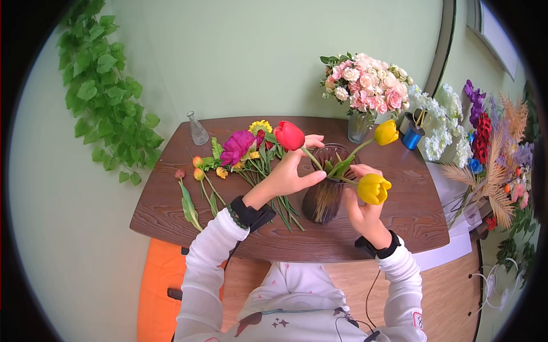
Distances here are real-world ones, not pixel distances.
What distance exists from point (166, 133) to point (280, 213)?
825 mm

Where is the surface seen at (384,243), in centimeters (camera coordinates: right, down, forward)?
(20.3, 12.3, 27.3)

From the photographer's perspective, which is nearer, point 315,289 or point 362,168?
point 362,168

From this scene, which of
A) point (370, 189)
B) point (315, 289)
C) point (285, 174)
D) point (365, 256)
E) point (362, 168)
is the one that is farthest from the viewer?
point (315, 289)

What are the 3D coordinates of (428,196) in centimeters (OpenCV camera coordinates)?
(57.6, 6.8, 48.0)

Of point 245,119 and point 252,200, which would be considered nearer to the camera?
point 252,200

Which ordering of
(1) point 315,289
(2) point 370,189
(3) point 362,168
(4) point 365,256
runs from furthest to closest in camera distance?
(1) point 315,289 → (4) point 365,256 → (3) point 362,168 → (2) point 370,189

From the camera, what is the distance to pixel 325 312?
254mm

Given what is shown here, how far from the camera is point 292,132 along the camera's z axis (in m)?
0.242

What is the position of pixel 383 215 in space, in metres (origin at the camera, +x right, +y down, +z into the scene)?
(0.325, 0.111, 0.458)

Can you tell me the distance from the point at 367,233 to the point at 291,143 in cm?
20.4

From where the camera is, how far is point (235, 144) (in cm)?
50.5

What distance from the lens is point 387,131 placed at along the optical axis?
0.240 meters

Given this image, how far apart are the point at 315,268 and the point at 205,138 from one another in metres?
0.653

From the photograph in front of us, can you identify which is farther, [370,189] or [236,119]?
[236,119]

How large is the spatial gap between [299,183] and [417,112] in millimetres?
776

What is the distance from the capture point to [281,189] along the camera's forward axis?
292mm

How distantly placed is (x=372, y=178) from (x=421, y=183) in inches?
21.87

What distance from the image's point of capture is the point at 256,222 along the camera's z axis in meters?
0.347

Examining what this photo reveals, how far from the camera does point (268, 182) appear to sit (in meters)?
0.309

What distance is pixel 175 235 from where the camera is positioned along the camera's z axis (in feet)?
1.482

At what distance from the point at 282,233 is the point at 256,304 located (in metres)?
0.276

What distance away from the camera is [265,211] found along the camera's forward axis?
13.82 inches
